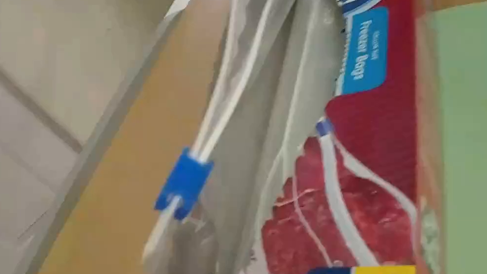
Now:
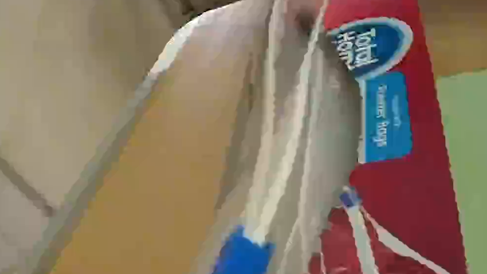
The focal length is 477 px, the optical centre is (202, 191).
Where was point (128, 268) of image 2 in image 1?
[145, 200]
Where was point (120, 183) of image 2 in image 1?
[139, 122]
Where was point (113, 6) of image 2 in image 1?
out of view
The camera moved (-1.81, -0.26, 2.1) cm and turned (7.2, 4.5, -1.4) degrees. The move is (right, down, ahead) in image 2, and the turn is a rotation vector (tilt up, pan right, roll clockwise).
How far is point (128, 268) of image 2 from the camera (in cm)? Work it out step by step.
Match in image 1: (145, 200)
Lens distortion: small
Corrected for the turn = (145, 200) rotated by (-7.2, -4.5, 1.4) degrees = (105, 259)
Parallax in x = 105 - 128 = -23 px
Pixels from centre = 105 - 202 = -97 px
Depth = (focal length · move right - pixels from centre · move ahead) / parallax = (477 · (-1.81) - (-97) · 2.1) / (-23) = (-863.37 - (-203.7)) / (-23) = -659.67 / (-23) = 28.7 cm
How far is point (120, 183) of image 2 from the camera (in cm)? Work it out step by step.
Match in image 1: (139, 122)
Lens distortion: small
Corrected for the turn = (139, 122) rotated by (-7.2, -4.5, 1.4) degrees = (102, 180)
Parallax in x = 102 - 120 = -18 px
Pixels from centre = 102 - 202 = -100 px
Depth = (focal length · move right - pixels from centre · move ahead) / parallax = (477 · (-1.81) - (-100) · 2.1) / (-18) = (-863.37 - (-210)) / (-18) = -653.37 / (-18) = 36.3 cm
